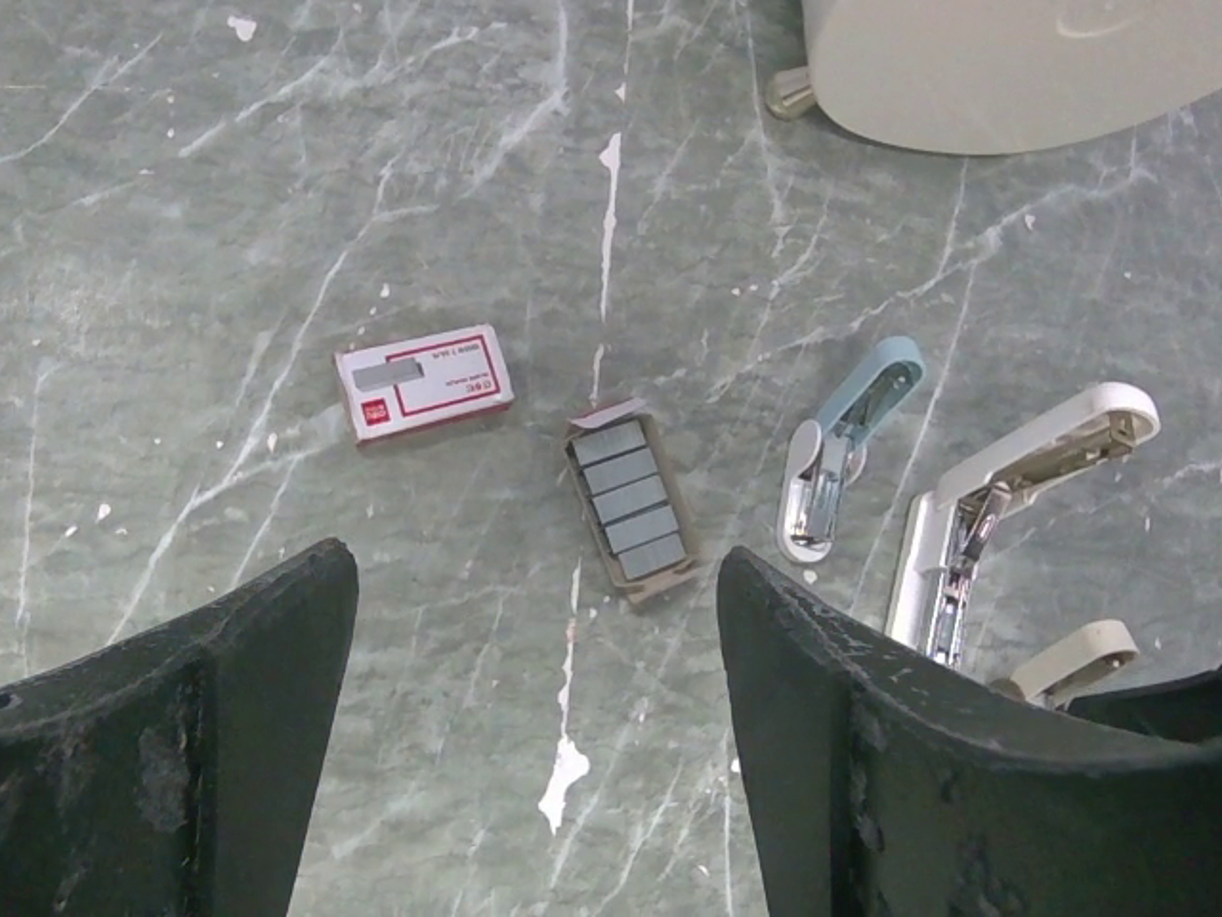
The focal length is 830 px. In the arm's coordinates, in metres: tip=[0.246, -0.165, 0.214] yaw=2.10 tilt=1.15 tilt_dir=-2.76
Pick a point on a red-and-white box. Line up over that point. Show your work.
Red-and-white box: pixel (430, 381)
Going straight down, the gripper lands at: (392, 614)
Error right in the picture ≈ 0.008 m
Error up in the picture ≈ 0.096 m
Picture right, in the arm's axes = (cos(yaw), sin(yaw)) = (cos(2.10), sin(2.10)) = (-0.505, 0.863)
Picture up, in the arm's axes = (-sin(yaw), cos(yaw)) = (-0.863, -0.505)
Move = error right × picture right + error up × picture up = 0.008 × (-0.505, 0.863) + 0.096 × (-0.863, -0.505) = (-0.087, -0.042) m
Goal = tip + move = (0.246, -0.165) + (-0.087, -0.042) = (0.159, -0.207) m
Distance to move = √((-0.087)² + (-0.042)²) = 0.097 m
Lined up to begin with (within 0.02 m)? 0.097 ≥ 0.02, so no
